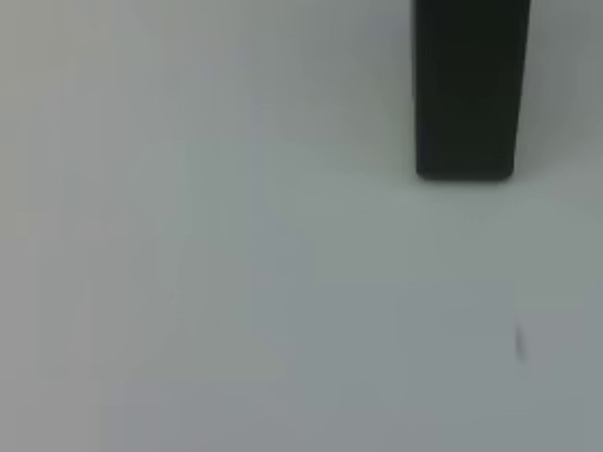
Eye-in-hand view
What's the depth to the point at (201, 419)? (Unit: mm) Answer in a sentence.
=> Relative to the camera, the point at (201, 419) sits at a depth of 401 mm.
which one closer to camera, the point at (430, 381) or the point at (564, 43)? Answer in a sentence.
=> For the point at (430, 381) versus the point at (564, 43), closer to the camera is the point at (430, 381).
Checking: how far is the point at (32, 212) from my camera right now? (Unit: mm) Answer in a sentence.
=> The camera sees the point at (32, 212) at a depth of 450 mm.
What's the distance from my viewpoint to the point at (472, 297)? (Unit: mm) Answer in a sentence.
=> The picture puts the point at (472, 297) at a depth of 419 mm.
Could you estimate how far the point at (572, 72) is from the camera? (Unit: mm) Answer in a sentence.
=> In this image, the depth of the point at (572, 72) is roughly 471 mm.
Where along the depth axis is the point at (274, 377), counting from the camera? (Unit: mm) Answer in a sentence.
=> The camera's distance to the point at (274, 377) comes out to 408 mm.
